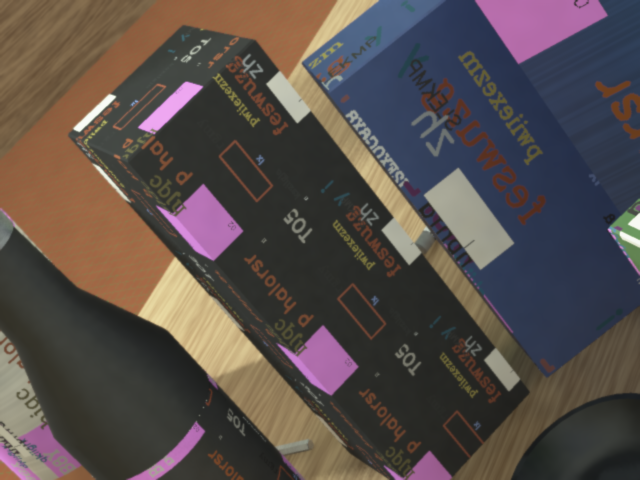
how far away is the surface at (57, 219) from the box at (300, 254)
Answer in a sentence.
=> The box at (300, 254) and the surface at (57, 219) sit about 3.244 meters from each other.
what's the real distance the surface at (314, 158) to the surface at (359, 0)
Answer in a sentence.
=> Between the surface at (314, 158) and the surface at (359, 0), the distance is 0.528 meters.
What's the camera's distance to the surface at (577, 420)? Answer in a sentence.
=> Measured from the camera, the surface at (577, 420) is 0.619 meters away.
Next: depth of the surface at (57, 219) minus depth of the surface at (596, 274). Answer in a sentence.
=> The extra depth of the surface at (57, 219) over the surface at (596, 274) is 3.128 meters.
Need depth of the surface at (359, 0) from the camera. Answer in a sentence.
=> The distance from the camera to the surface at (359, 0) is 1.112 meters.
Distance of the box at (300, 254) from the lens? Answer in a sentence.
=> The z-distance from the camera to the box at (300, 254) is 0.610 meters.
